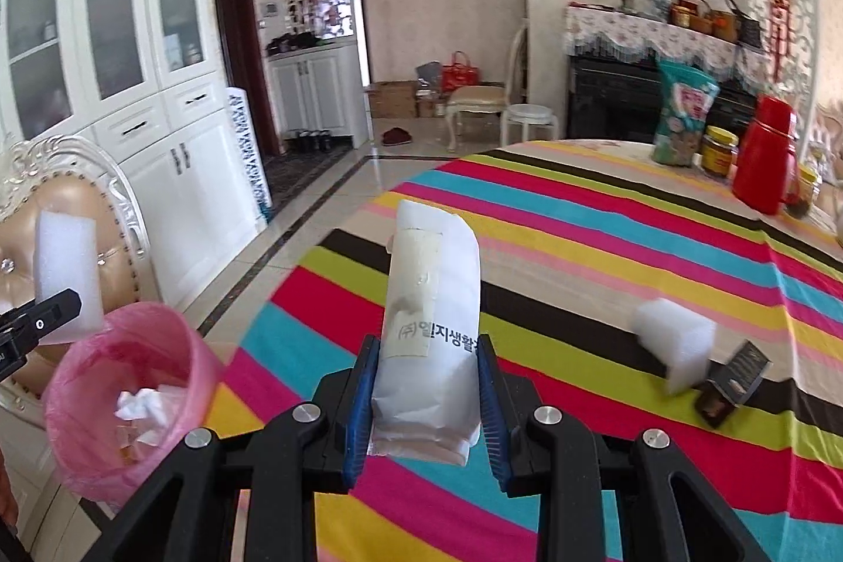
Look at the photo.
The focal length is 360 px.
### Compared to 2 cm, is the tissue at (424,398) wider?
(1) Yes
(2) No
1

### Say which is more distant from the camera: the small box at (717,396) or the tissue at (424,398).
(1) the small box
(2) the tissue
1

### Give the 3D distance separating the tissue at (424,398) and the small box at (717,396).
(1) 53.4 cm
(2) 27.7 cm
2

